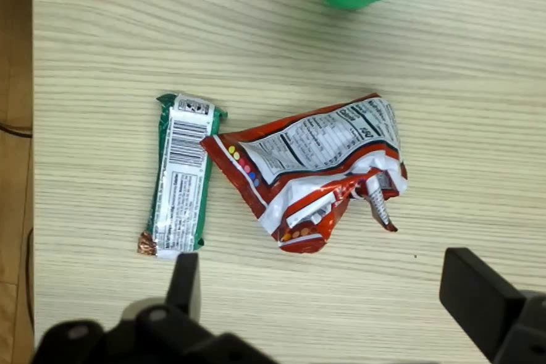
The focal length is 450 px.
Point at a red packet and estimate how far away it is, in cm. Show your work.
Position in the image: (312, 161)
Edge pixels: (243, 199), (400, 158)
Span in the image = sqrt((400 - 243)**2 + (199 - 158)**2) = 162 px
True span ~ 10.9 cm
Distance from the camera = focal length * true span / span in the image = 450 * 10.9 / 162 = 30.3 cm
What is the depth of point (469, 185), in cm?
37.6
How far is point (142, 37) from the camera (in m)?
0.340
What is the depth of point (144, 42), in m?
0.341
